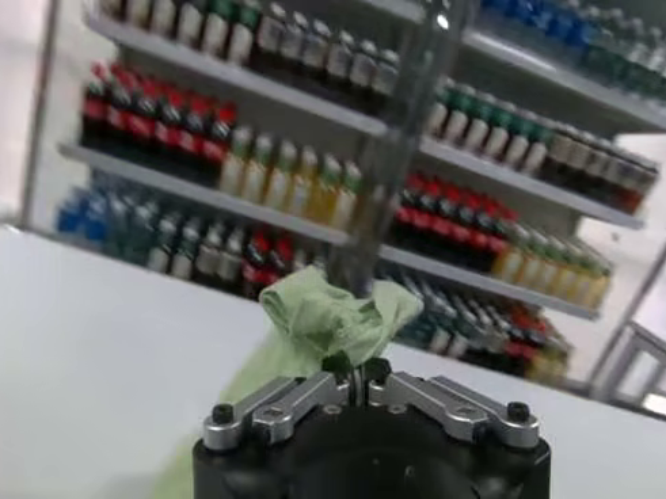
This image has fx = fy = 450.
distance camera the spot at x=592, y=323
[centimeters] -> Close to 169.8cm.
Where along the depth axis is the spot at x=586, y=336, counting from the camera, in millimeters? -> 1680mm.
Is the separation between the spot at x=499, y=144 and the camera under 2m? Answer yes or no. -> Yes
